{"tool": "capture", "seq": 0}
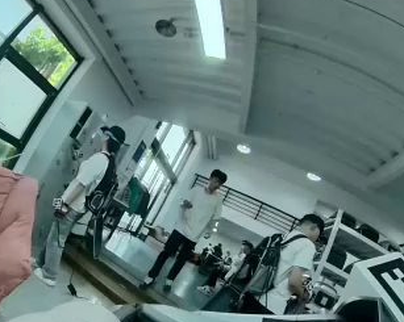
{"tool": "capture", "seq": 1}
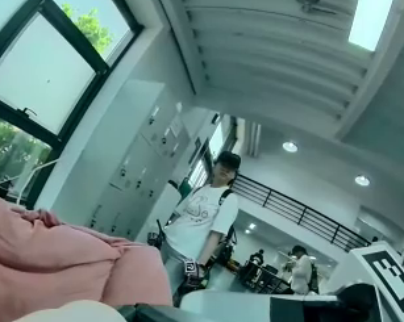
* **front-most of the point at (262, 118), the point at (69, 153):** point at (69, 153)
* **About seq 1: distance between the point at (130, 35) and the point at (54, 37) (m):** 0.91
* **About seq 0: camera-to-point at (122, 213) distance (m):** 4.09
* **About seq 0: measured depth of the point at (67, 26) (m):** 2.02
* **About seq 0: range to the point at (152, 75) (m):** 3.08
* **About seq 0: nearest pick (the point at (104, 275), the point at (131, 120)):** point at (104, 275)
